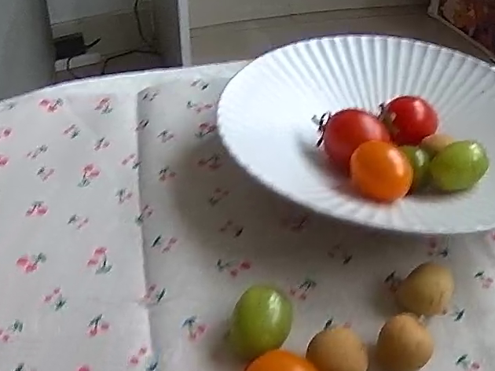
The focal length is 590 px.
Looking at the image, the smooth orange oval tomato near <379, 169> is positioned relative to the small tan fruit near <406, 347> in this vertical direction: up.
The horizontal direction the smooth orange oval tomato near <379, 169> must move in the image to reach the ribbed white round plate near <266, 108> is left.
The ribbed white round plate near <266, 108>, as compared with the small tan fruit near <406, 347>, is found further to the left in the image.
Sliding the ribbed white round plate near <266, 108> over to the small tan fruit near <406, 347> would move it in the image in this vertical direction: down.
